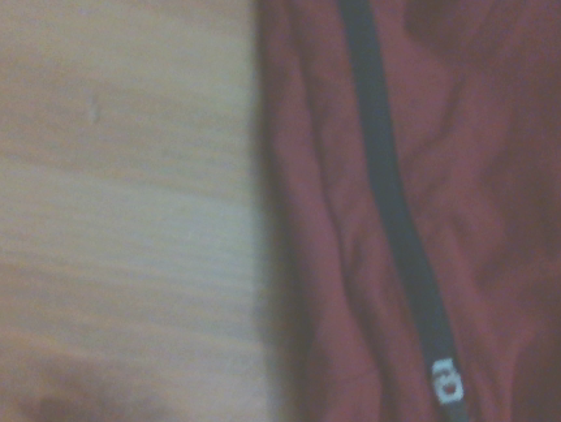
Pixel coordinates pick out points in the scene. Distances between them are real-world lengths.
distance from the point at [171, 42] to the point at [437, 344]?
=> about 0.110 m
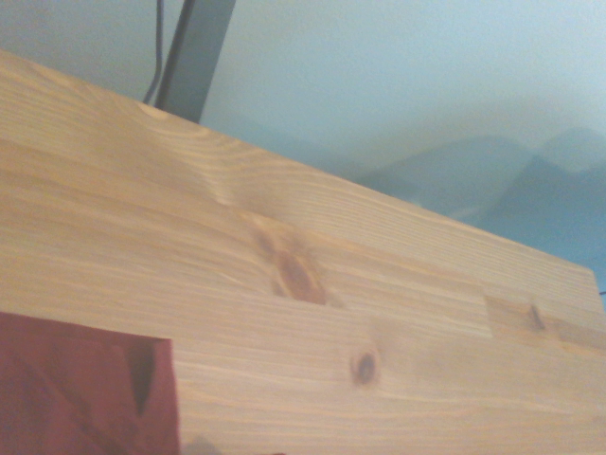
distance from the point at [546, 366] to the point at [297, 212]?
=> about 0.245 m
